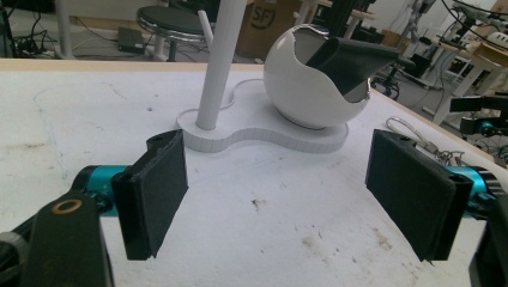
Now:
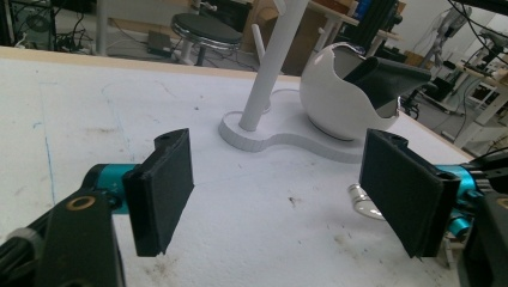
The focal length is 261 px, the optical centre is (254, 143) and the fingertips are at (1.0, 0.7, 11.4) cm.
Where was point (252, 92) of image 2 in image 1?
[205, 86]
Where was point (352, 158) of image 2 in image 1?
[324, 148]
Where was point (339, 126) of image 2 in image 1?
[308, 114]
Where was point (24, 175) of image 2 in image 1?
out of view
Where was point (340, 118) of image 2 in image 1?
[307, 107]
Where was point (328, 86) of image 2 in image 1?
[291, 73]
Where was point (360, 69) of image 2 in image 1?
[321, 52]
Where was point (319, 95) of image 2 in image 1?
[282, 83]
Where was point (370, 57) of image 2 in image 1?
[331, 38]
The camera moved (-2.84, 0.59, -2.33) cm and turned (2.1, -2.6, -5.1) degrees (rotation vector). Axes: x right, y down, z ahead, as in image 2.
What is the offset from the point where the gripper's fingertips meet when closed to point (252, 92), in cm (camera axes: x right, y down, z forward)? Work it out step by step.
Same point in image 1: (205, 86)
Lens distortion: small
Without the rotation = (205, 86) rotated by (-2.1, 2.6, 5.1) degrees = (222, 93)
Shift in x = 222 − 252 = -30 px
Pixels from centre = 222 − 254 = -32 px
Depth = (focal length × move right − pixels from centre × move ahead) ÷ shift = (261 × (-2.84) − (-32) × (-2.33)) ÷ (-30) = (-741.24 − 74.56) ÷ (-30) = -815.8 ÷ (-30) = 27.2 cm
Right of the camera = (x − centre x) × depth ÷ focal length = (252 − 254) × 27.2 ÷ 261 = -0.2 cm
Down from the camera = (y − centre y) × depth ÷ focal length = (92 − 143) × 27.2 ÷ 261 = -5.3 cm
Offset = (right, down, depth) − fingertips = (-0.2, -5.3, 27.2) − (1.0, 0.7, 11.4) = (-1.2, -6.0, 15.8) cm
If I closed now, would that point be between the fingertips? no
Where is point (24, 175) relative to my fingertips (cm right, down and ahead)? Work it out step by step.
Same point in image 1: out of view, so can't triangulate
Depth by eye ≈ 16.8 cm
Right of the camera ≈ -15.0 cm
Down from the camera ≈ 2.1 cm
Offset = (right, down, depth) − fingertips = (-15.0, 2.1, 16.8) − (1.0, 0.7, 11.4) = (-16.0, 1.4, 5.4) cm
If I closed now, would that point be between the fingertips? no
